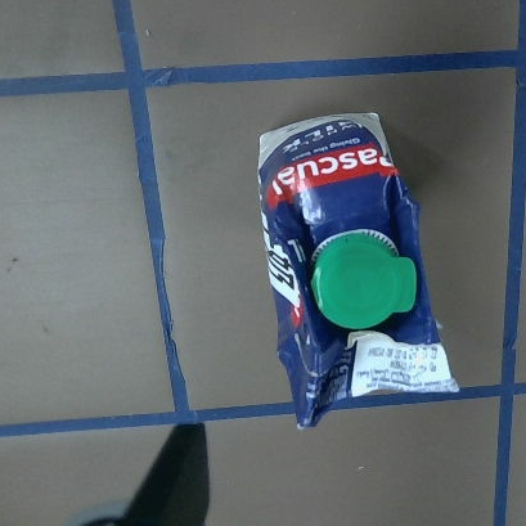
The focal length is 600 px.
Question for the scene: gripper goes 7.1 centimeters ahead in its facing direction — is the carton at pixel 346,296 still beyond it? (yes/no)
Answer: No
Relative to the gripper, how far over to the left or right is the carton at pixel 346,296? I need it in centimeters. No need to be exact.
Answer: Left by 1 centimeter
